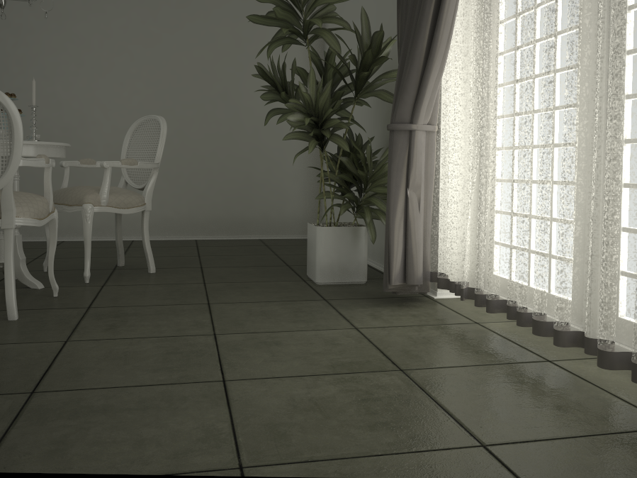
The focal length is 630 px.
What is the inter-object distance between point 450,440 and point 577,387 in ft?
2.13

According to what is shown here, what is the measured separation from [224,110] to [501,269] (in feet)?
13.2

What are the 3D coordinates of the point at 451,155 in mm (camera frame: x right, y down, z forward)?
(673, -423, 3145)

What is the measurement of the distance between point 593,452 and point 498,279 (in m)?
1.14

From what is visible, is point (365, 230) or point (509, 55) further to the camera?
point (365, 230)

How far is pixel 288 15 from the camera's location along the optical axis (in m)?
3.50

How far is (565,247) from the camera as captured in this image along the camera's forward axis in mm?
2153

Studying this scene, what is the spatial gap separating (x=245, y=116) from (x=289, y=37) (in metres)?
2.56

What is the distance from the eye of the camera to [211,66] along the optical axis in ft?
19.7

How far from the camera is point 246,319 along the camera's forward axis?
116 inches

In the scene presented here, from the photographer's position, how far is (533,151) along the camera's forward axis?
93.7 inches

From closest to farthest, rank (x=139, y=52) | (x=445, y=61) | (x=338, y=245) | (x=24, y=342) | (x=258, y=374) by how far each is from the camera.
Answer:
(x=258, y=374)
(x=24, y=342)
(x=445, y=61)
(x=338, y=245)
(x=139, y=52)

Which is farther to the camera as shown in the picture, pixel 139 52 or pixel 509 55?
pixel 139 52

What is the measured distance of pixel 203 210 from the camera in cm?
614

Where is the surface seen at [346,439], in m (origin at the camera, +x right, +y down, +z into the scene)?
(0.07, 0.52, 1.68)

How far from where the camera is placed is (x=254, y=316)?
3.01 m

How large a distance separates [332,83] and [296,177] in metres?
2.27

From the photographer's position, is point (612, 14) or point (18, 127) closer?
point (612, 14)

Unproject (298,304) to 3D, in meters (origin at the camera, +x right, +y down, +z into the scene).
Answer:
(-0.10, 0.34, 3.29)

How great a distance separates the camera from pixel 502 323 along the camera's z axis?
2931mm

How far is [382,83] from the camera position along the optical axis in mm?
3694

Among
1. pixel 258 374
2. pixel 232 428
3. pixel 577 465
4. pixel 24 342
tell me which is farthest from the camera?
pixel 24 342

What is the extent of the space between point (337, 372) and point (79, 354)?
3.20ft
